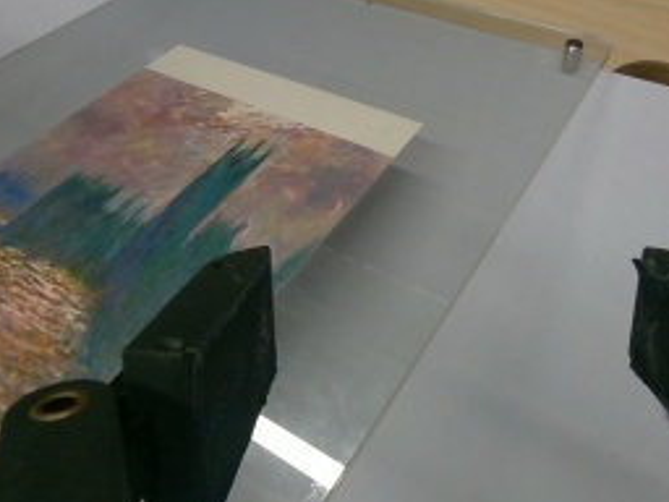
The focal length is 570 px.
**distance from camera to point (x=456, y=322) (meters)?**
0.196 m

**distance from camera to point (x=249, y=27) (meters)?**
0.307 m

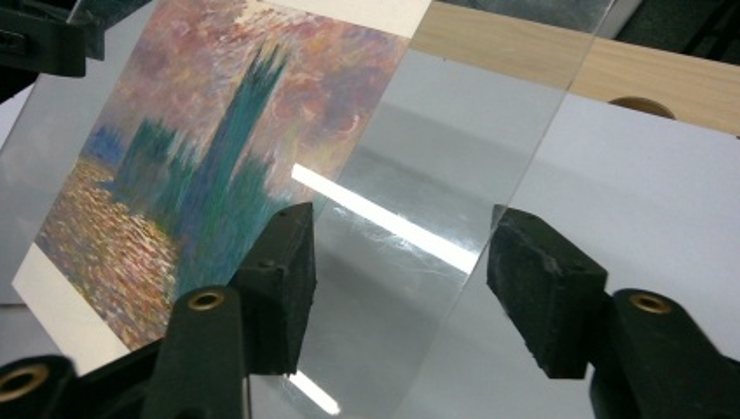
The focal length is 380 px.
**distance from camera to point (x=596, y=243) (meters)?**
0.211 m

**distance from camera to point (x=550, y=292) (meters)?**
0.071 m

